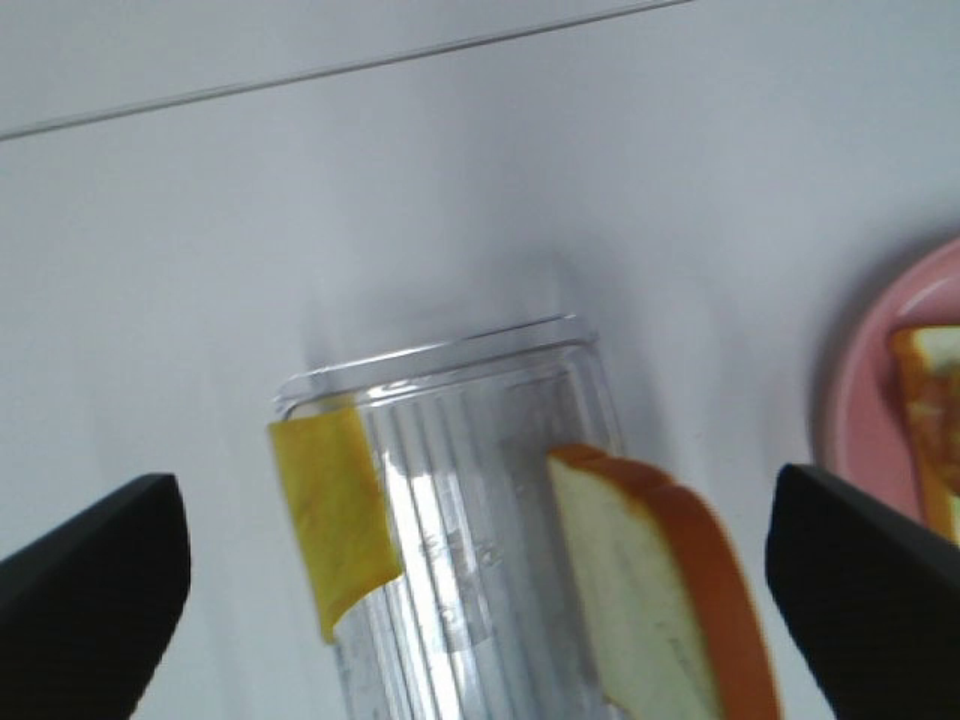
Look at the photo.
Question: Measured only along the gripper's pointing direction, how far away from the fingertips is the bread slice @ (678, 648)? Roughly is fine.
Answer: Approximately 7 cm

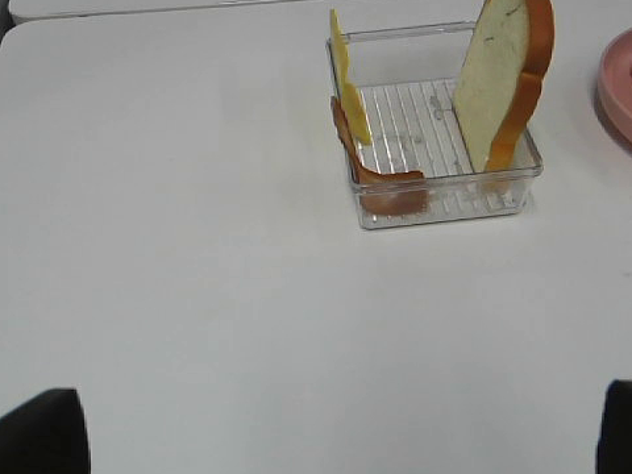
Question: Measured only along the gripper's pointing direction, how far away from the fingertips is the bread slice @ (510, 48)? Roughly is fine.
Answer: Approximately 36 cm

